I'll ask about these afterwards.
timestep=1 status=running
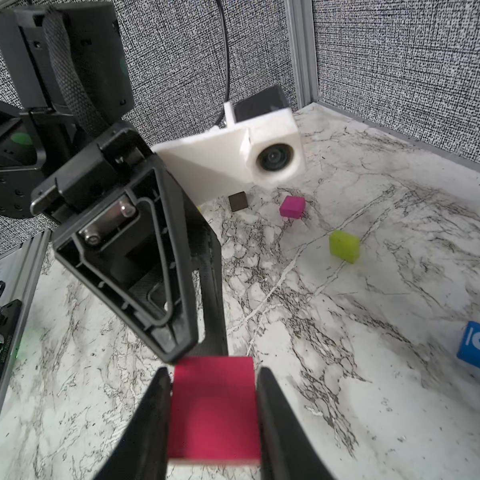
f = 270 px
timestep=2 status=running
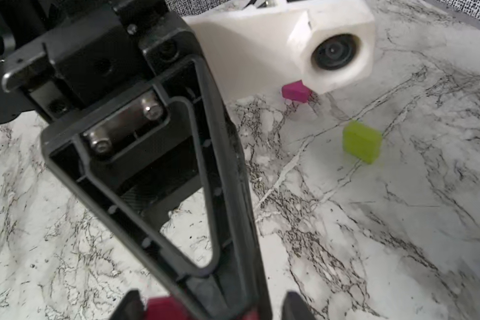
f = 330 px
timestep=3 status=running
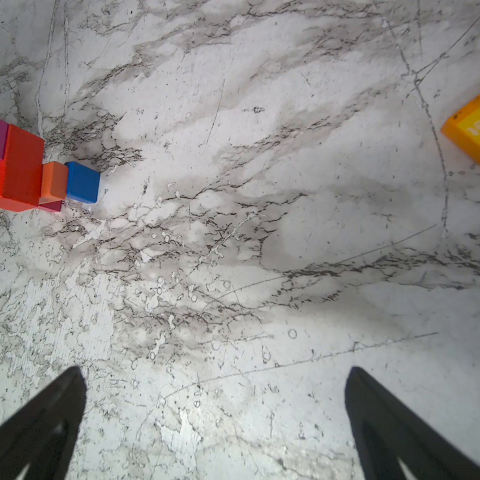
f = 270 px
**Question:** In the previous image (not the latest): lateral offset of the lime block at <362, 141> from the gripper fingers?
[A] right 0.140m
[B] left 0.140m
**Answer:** A

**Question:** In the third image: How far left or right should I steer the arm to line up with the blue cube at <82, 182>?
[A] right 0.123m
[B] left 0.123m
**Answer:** B

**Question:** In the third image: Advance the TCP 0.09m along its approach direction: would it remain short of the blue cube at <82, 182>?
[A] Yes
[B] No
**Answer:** A

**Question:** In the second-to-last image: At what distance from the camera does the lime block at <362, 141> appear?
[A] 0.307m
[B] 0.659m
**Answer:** A

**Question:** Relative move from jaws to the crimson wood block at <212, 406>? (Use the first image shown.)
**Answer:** left 0.000m, down 0.003m, back 0.006m

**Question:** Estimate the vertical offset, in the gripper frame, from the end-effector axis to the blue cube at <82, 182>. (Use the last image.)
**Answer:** up 0.011m

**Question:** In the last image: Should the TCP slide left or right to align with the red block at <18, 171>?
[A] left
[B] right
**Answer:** A

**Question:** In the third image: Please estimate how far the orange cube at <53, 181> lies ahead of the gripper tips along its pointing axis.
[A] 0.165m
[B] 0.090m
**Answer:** A

